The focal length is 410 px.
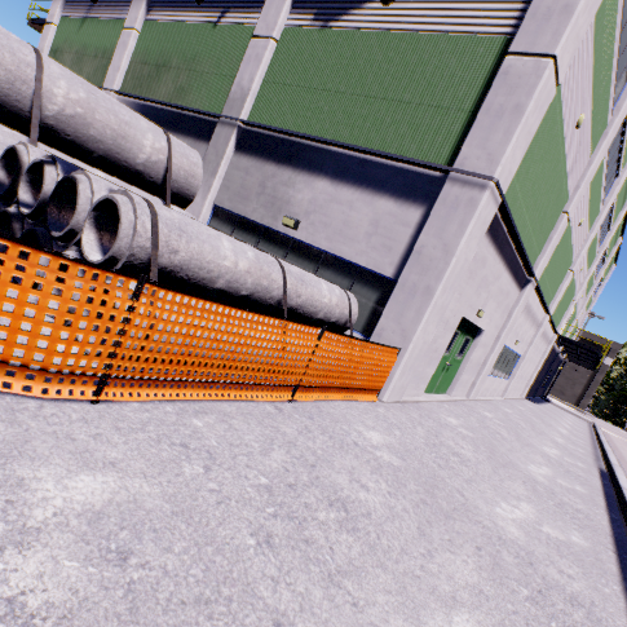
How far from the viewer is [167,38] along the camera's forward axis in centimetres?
1624

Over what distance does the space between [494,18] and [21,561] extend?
11.7m

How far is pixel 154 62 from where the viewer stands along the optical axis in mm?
16474

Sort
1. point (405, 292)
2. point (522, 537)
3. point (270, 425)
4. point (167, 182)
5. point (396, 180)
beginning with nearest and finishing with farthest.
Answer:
point (270, 425)
point (522, 537)
point (405, 292)
point (396, 180)
point (167, 182)

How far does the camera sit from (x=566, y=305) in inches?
1065

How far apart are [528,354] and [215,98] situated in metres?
19.0

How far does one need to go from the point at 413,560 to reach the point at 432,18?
11.3 m

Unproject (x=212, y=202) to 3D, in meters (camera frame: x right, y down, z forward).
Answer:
(-3.13, -3.42, 13.28)

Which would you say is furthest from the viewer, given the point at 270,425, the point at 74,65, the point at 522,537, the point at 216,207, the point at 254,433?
the point at 74,65

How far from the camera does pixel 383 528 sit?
13.8 ft

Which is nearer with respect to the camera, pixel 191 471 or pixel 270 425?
pixel 191 471

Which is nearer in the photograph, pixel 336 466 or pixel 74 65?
pixel 336 466

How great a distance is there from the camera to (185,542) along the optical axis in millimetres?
2718

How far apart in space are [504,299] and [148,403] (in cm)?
1267

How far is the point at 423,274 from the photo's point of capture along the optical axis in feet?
29.0

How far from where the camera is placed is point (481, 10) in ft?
30.8

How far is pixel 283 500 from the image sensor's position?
3.64m

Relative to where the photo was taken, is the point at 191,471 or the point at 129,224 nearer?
the point at 191,471

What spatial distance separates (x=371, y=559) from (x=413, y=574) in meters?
0.49

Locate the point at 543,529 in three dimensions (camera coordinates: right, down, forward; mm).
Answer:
(3840, 3608, 6557)

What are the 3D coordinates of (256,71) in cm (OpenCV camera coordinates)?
(-167, -713, 1285)

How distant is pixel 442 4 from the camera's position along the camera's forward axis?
9963 millimetres

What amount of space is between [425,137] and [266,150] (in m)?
4.83
